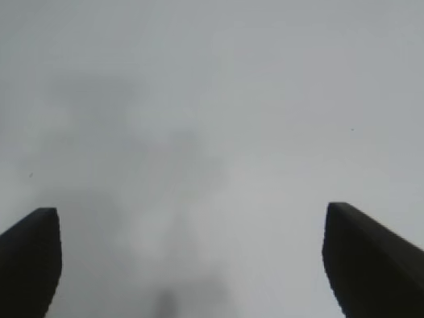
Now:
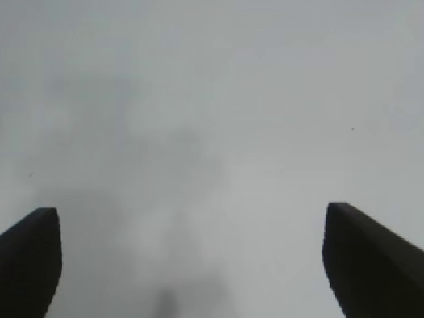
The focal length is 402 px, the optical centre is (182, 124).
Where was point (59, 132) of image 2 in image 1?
[59, 133]
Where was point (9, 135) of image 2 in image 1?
[9, 135]
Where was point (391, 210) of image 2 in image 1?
[391, 211]
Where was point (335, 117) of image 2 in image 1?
[335, 118]
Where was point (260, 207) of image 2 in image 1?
[260, 208]
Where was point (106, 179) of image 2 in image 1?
[106, 180]
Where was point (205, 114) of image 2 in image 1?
[205, 114]
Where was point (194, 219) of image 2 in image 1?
[194, 219]
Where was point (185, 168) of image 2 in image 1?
[185, 168]
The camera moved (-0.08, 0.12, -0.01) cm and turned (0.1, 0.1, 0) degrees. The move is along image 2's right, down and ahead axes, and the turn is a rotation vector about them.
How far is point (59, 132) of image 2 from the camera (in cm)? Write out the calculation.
Same point in image 1: (59, 133)
Lens distortion: small
Corrected for the turn = (59, 133) rotated by (-0.1, -0.1, 0) degrees = (58, 134)
Shift in y = 134 - 132 = 2 px, too small to triangulate
Depth ≈ 39.5 cm
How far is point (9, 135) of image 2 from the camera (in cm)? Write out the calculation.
Same point in image 1: (9, 135)
Lens distortion: small
Corrected for the turn = (9, 135) rotated by (-0.1, -0.1, 0) degrees = (8, 136)
Shift in x = 8 - 9 = -1 px, too small to triangulate
Depth ≈ 39.6 cm
